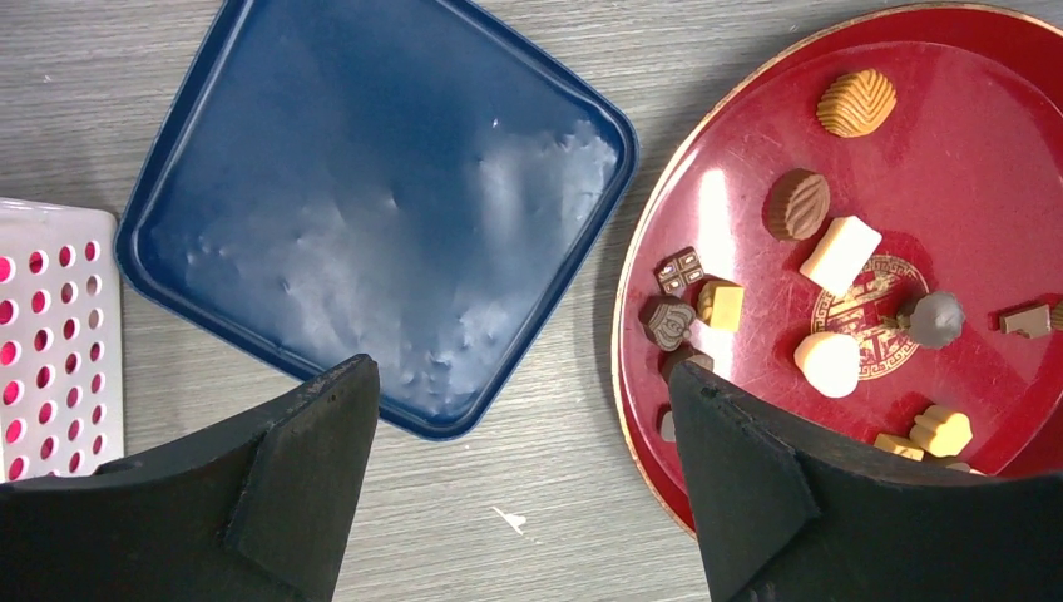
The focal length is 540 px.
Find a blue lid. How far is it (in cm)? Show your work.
Position in the image: (389, 166)
Edges: (184, 83), (565, 288)
Size in the image = √((565 - 184)² + (288 - 83)²) = 433 px
Physical size ≈ 19.2 cm
Distance = focal length · physical size / size in the image = 540 · 19.2 / 433 = 23.9 cm
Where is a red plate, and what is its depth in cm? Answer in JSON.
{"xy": [950, 181], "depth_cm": 28.2}
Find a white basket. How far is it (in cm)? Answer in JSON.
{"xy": [60, 301], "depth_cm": 21.0}
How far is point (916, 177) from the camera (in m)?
0.28
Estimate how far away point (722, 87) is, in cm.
26.2
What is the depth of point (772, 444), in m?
0.09
